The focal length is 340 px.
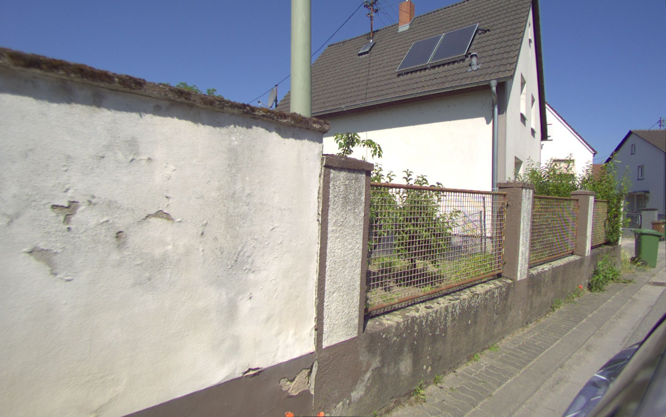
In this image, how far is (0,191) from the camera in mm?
1120

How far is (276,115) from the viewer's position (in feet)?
5.53

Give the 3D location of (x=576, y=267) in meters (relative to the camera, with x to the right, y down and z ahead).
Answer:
(3.96, 0.96, 5.50)

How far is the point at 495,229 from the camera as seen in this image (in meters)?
3.74

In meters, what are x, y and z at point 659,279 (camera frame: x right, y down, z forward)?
(7.12, 1.55, 7.41)

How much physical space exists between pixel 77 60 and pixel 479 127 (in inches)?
385

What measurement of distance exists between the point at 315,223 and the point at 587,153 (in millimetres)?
30338

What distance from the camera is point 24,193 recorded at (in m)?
1.16

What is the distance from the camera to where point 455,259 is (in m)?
9.33

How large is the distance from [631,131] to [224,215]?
159 feet

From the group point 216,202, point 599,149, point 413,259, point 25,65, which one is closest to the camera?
point 25,65

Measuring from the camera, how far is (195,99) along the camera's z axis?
1.39 meters

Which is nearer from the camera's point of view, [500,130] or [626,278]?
[626,278]

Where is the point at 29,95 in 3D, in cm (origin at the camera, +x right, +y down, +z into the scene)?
(-100, -35, 115)

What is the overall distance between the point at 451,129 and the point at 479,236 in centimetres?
707

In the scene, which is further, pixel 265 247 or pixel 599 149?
pixel 599 149

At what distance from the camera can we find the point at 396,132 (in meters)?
10.9

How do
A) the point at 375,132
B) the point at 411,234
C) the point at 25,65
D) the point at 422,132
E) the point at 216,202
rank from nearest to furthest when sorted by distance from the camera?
the point at 25,65, the point at 216,202, the point at 411,234, the point at 422,132, the point at 375,132

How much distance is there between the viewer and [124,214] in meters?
1.28

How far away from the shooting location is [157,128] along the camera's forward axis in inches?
51.7

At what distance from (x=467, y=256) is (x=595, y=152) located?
27465mm

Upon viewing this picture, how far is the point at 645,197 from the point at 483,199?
43.7m

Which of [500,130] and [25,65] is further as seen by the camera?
[500,130]
